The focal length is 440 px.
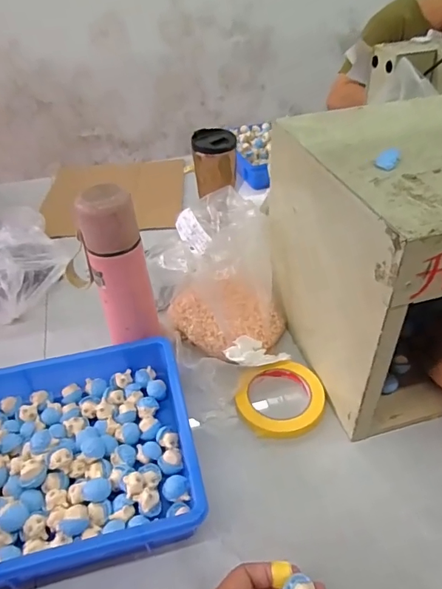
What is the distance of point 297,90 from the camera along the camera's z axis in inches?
84.06

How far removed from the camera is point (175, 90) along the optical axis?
6.646ft

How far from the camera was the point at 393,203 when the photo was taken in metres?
0.383

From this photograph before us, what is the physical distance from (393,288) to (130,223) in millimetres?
283

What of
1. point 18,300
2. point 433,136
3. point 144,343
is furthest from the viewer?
point 18,300

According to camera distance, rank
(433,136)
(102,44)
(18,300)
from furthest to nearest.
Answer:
1. (102,44)
2. (18,300)
3. (433,136)

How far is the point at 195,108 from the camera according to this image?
2.079m

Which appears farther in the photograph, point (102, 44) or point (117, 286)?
point (102, 44)

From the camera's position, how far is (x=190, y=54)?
1961mm

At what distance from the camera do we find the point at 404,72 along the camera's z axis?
0.730 metres

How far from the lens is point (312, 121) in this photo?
1.805 feet

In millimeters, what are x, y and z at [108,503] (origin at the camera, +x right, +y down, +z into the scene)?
(-115, 215, 454)

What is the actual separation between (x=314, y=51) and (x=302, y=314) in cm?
192.9

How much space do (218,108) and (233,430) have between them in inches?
73.39

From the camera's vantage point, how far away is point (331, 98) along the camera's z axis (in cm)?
119.8

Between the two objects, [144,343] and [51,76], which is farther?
[51,76]

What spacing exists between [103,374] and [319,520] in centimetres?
31.1

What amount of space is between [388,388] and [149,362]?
307 millimetres

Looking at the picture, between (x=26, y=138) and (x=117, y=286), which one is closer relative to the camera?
(x=117, y=286)

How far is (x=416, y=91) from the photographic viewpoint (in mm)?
710

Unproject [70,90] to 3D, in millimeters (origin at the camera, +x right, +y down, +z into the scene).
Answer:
(-655, -888, 1928)

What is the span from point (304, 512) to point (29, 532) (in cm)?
27.6

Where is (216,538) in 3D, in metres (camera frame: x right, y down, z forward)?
(-0.005, 0.244, 0.442)
